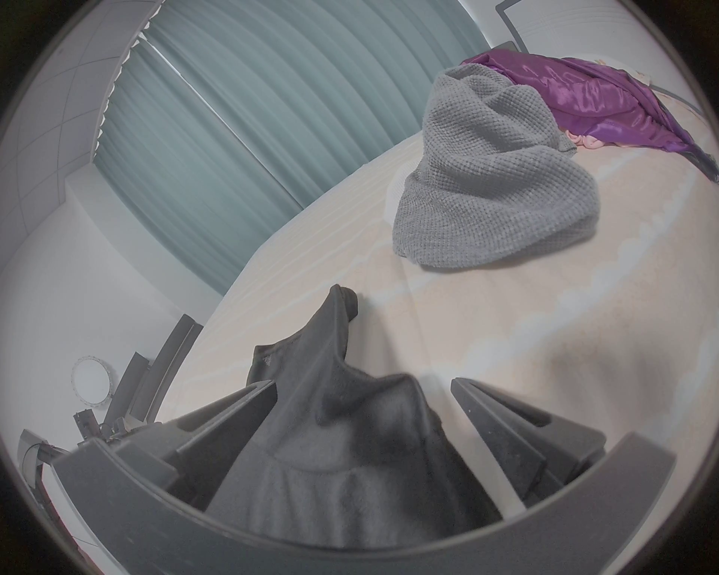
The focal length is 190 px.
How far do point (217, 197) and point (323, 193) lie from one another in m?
0.970

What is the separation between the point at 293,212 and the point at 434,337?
61.51 inches

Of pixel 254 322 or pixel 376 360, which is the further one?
pixel 254 322

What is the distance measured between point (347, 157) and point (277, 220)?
29.95 inches

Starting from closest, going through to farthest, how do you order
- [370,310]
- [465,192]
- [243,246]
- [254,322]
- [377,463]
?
[377,463] < [465,192] < [370,310] < [254,322] < [243,246]

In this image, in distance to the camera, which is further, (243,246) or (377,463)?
(243,246)

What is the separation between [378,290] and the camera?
0.168 m

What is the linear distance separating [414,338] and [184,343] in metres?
2.364

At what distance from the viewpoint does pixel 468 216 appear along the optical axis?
0.362 ft

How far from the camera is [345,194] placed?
578 millimetres

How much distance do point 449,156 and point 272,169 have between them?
1.501 m

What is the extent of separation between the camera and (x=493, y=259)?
0.328ft

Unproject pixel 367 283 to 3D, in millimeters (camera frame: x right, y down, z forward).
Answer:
(8, -4, 187)

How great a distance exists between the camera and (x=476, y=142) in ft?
0.310

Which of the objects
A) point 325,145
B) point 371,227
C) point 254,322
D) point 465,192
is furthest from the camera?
point 325,145

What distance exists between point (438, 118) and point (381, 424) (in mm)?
188

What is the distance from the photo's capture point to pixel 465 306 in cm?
10.9

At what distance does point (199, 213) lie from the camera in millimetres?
1452

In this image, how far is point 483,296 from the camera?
0.344 feet

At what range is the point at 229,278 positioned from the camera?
205.5 centimetres

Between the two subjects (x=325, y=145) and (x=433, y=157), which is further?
(x=325, y=145)

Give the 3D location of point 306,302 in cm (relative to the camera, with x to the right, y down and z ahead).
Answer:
(-6.6, 1.9, 23.9)

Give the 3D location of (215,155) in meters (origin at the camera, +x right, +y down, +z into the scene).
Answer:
(-1.115, -1.017, 1.101)
